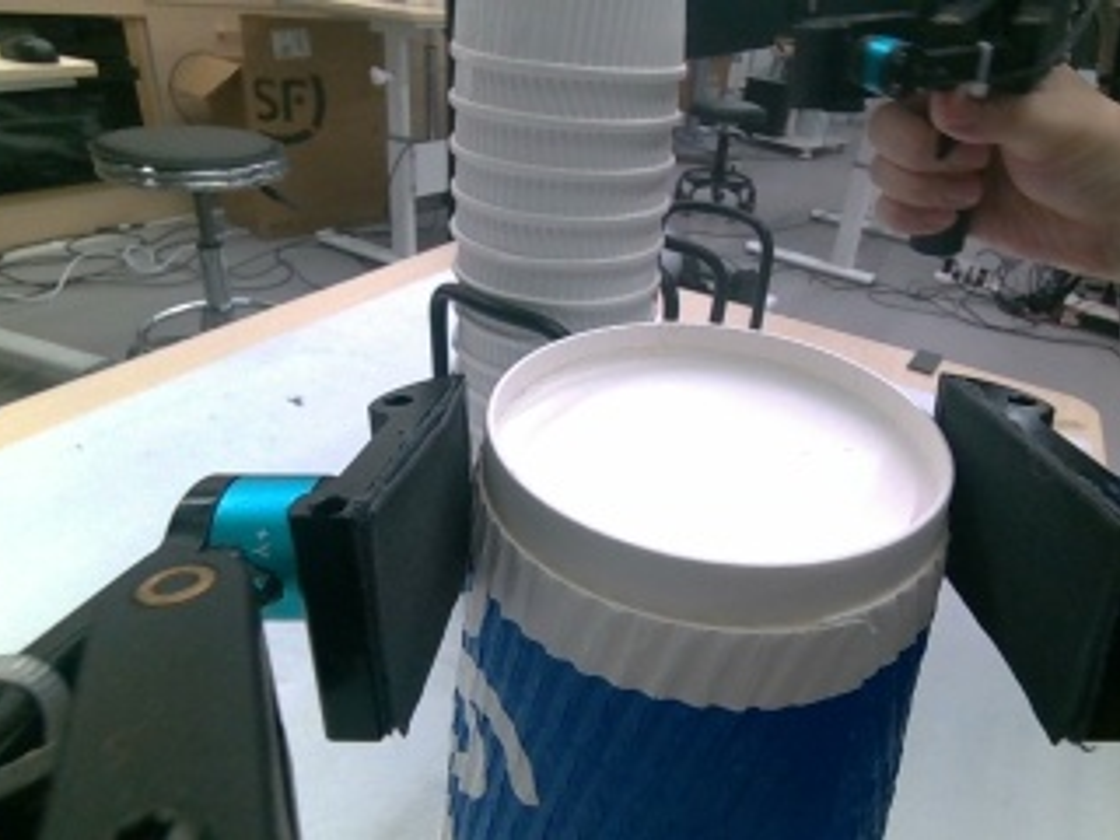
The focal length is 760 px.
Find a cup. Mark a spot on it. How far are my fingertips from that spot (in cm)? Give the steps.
Where the fingertips would meet: at (701, 432), depth: about 11.2 cm
Cup: at (705, 579), depth: about 7.0 cm
Forward = object depth - fingertip depth = 7.0 - 11.2 = -4.2 cm
Right of the fingertips: about -0.3 cm
Down from the fingertips: about 1.3 cm
Total distance = sqrt(forward^2 + right^2 + down^2) = sqrt((-4.2)^2 + (-0.3)^2 + 1.3^2) = 4.4 cm
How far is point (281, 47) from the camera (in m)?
2.27
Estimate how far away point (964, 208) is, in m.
0.31
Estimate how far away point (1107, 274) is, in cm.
31.2
